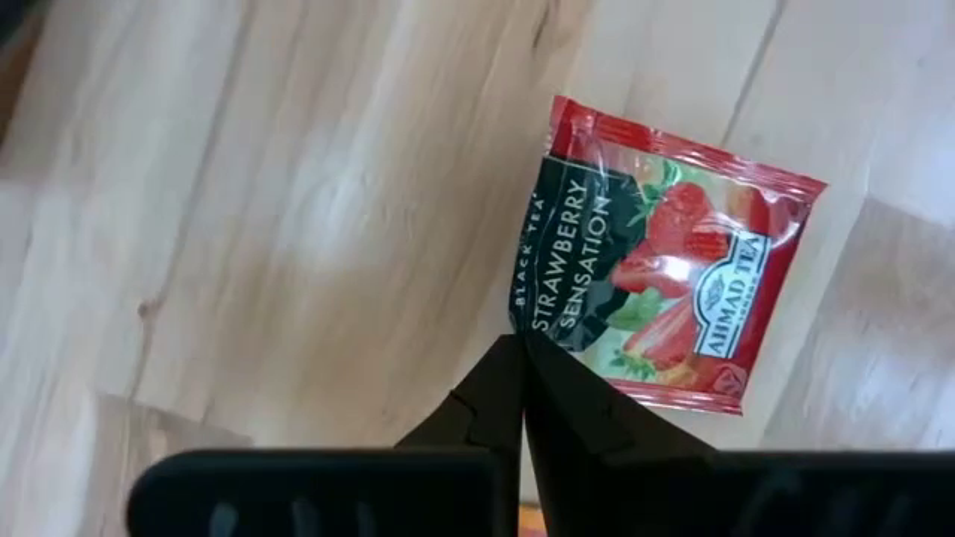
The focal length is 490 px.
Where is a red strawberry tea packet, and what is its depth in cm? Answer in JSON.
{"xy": [664, 221], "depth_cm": 11.8}
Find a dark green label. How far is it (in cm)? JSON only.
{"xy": [585, 224], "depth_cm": 11.6}
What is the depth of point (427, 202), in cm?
12.1
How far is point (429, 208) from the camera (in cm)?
12.1
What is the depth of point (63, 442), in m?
0.122
